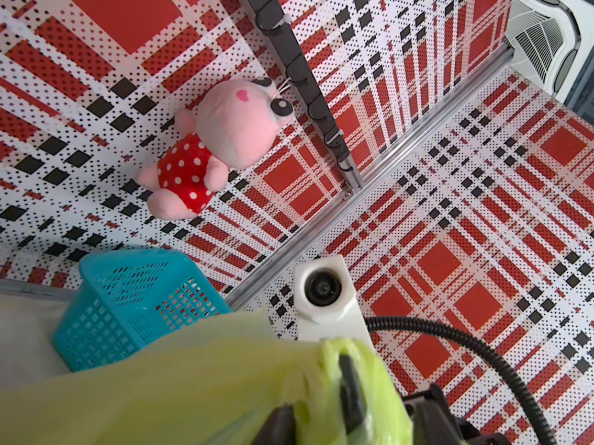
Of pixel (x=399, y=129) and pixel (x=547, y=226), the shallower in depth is pixel (x=547, y=226).
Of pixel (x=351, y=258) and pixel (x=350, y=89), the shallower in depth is pixel (x=350, y=89).
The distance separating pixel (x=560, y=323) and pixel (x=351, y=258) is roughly 443 mm.
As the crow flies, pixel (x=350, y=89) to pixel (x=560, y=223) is 505 mm.
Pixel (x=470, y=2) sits 618 mm from the camera.
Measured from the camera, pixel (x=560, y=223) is 657 mm away.
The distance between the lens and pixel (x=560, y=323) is 610 mm.
